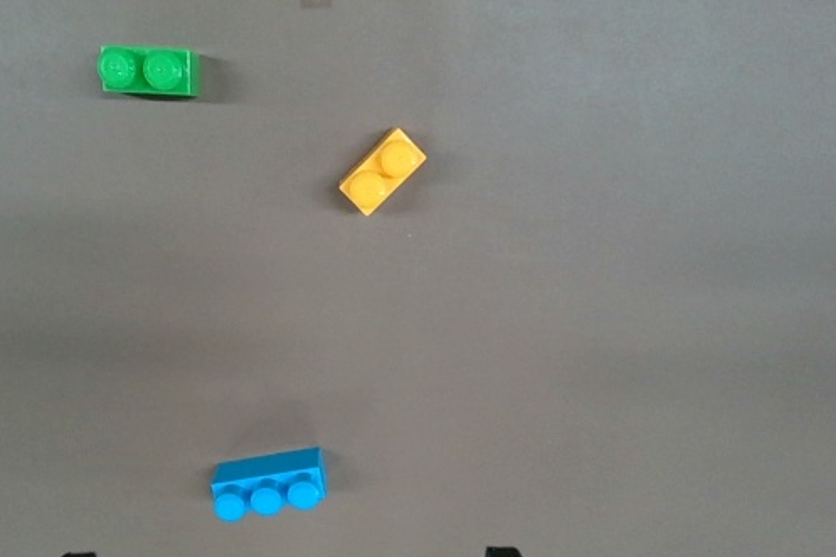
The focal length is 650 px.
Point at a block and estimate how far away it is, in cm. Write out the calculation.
Pixel: (396, 155)
Endpoints: (351, 201), (411, 142)
Size in the image = √((411 − 351)² + (201 − 142)²) = 84 px
True size ≈ 6.2 cm
Distance = focal length × true size ÷ size in the image = 650 × 6.2 ÷ 84 = 48.0 cm
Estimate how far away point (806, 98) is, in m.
0.51
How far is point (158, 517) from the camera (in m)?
0.62
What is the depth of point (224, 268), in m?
0.55
